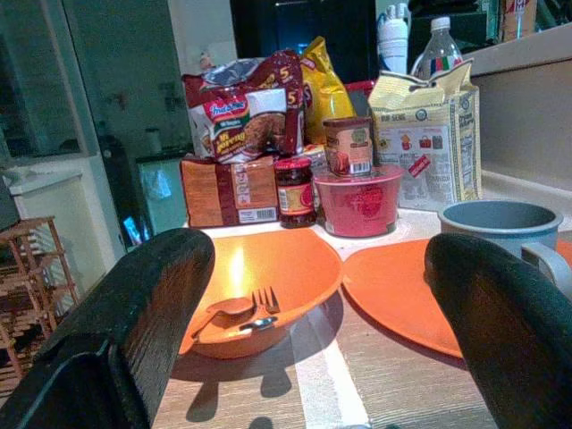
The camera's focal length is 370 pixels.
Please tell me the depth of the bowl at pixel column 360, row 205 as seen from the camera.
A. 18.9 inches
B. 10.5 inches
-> A
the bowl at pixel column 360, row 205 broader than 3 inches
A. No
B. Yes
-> B
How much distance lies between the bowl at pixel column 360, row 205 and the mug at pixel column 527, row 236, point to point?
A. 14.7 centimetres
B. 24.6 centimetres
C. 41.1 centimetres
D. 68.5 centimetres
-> B
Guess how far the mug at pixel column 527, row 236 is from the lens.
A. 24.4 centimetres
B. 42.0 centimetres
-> A
